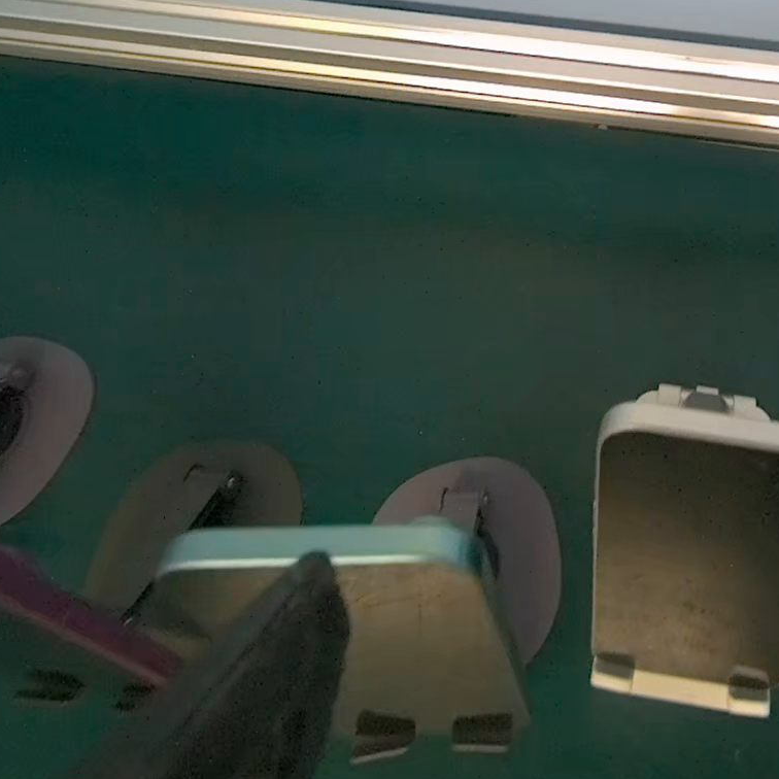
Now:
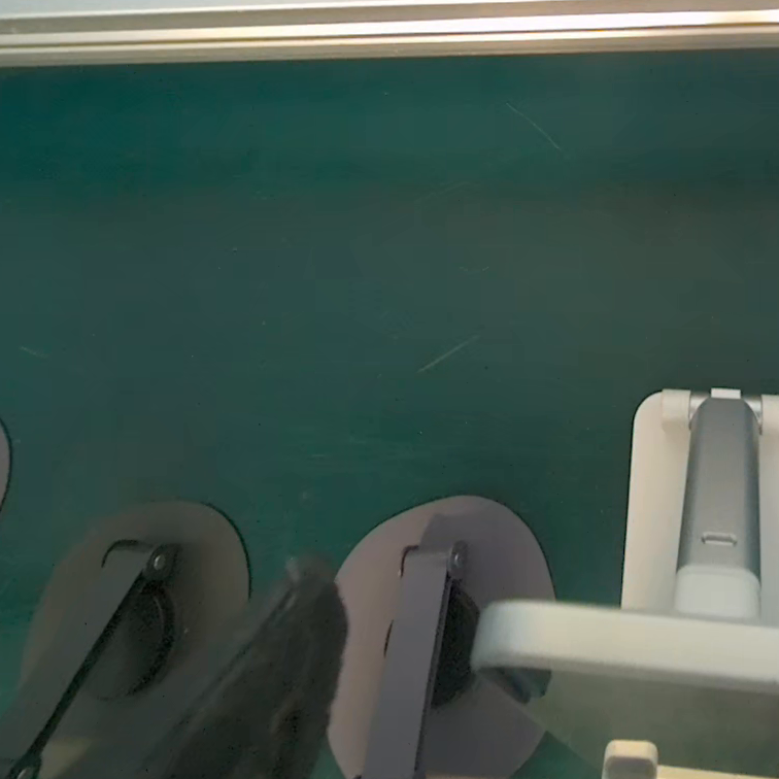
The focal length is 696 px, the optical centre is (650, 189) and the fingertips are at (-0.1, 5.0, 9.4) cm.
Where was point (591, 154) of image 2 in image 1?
[603, 209]
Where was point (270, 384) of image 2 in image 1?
[329, 356]
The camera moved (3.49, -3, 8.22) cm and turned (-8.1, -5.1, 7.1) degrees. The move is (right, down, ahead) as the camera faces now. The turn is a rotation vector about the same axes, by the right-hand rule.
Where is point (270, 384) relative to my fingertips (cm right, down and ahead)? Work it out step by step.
In image 1: (329, 356)
Lens distortion: small
With the camera's turn undone = (329, 356) rotated by (8.1, 5.1, -7.1) degrees = (424, 283)
Shift in x = 424 - 270 = 154 px
Pixels from centre = 424 - 650 = -226 px
Depth = (focal length · move right - pixels from centre · move ahead) / shift = (696 · 3.49 - (-226) · 8.22) / 154 = (2429.04 - (-1857.72)) / 154 = 4286.76 / 154 = 27.8 cm
Right of the camera ≈ -15.2 cm
Down from the camera ≈ 7.4 cm
From the fingertips = (right, down, depth) - fingertips = (-15.2, 7.4, 27.8) - (-0.1, 5.0, 9.4) = (-15.1, 2.4, 18.4) cm
Between the fingers? no
